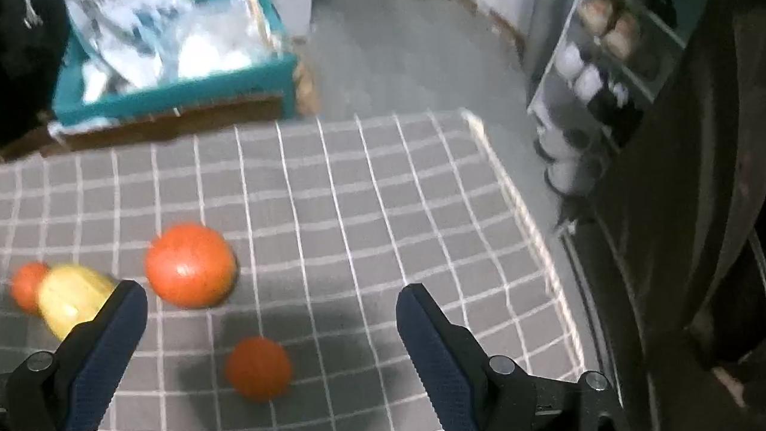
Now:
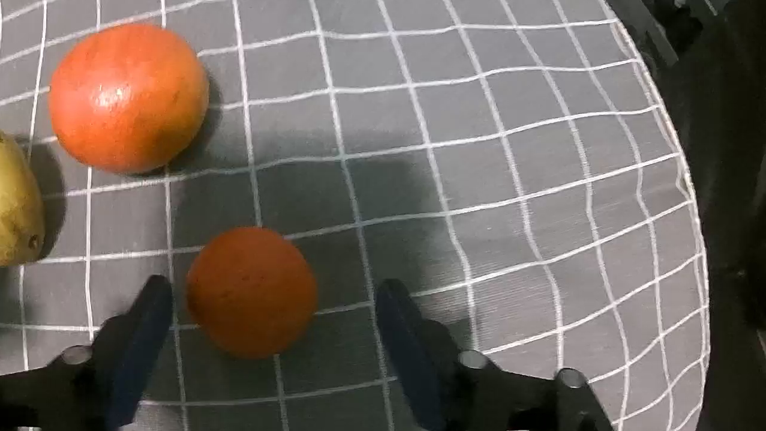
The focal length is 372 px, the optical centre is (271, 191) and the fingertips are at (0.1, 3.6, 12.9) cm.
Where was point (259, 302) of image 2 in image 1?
[264, 372]
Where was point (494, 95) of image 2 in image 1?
[402, 258]
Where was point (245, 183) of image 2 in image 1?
[254, 315]
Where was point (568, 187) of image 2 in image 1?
[447, 308]
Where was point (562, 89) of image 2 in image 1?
[451, 246]
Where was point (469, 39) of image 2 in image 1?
[390, 223]
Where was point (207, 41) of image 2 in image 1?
[229, 227]
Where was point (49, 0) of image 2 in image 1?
[120, 181]
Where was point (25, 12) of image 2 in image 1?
[102, 186]
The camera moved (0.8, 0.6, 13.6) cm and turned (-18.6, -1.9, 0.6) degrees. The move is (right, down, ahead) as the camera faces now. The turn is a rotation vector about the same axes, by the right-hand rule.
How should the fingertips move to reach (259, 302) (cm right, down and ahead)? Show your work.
Match in image 1: (264, 372)
Lens distortion: too large to triangulate
Depth ≈ 10.8 cm
Right of the camera = (x - centre x) * depth / focal length = (259 - 271) * 10.8 / 372 = -0.3 cm
Down from the camera = (y - centre y) * depth / focal length = (302 - 191) * 10.8 / 372 = 3.2 cm
From the fingertips = (right, down, depth) - fingertips = (-0.3, 3.2, 10.8) - (0.1, 3.6, 12.9) = (-0.4, -0.4, -2.1) cm
If I closed now, would that point be between the fingertips? yes
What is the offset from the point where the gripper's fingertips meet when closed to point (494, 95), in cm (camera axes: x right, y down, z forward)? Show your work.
Match in image 1: (402, 258)
Lens distortion: too large to triangulate
Depth ≈ 15.6 cm
Right of the camera ≈ 11.1 cm
Down from the camera ≈ -4.8 cm
From the fingertips = (right, down, depth) - fingertips = (11.1, -4.8, 15.6) - (0.1, 3.6, 12.9) = (11.0, -8.4, 2.7) cm
If I closed now, would that point be between the fingertips? no
